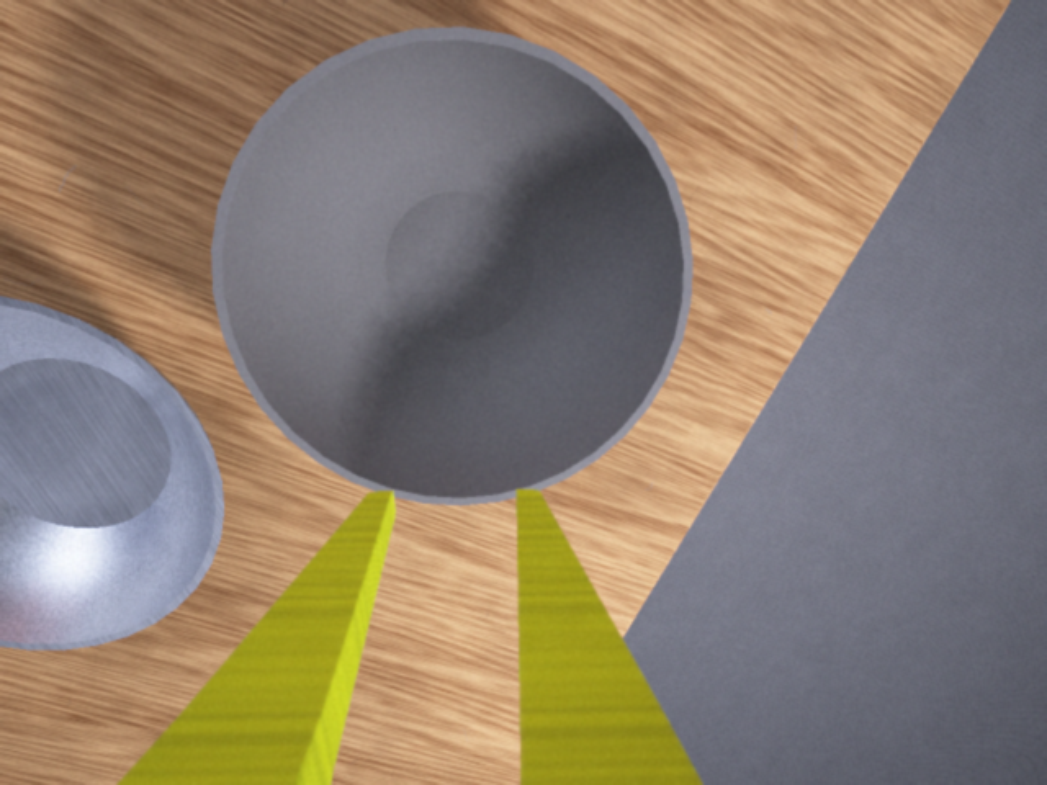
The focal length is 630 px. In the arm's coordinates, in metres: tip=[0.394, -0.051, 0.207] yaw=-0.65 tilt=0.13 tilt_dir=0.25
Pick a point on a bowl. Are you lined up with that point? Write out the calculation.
Bowl: at (452, 265)
Where the gripper would land: (454, 305)
Offset right in the image ≈ -0.001 m
Offset up in the image ≈ 0.016 m
Image right, in the arm's axes = (cos(yaw), sin(yaw)) = (cos(-0.65), sin(-0.65)) = (0.796, -0.605)
Image up, in the arm's axes = (-sin(yaw), cos(yaw)) = (0.605, 0.796)
Move = offset right · image right + offset up · image up = -0.001 · (0.796, -0.605) + 0.016 · (0.605, 0.796) = (0.009, 0.013) m
Goal = tip + move = (0.394, -0.051) + (0.009, 0.013) = (0.403, -0.038) m
Length of the move = √(0.009² + 0.013²) = 0.016 m
Lined up (within 0.02 m)? 0.016 < 0.02, so yes
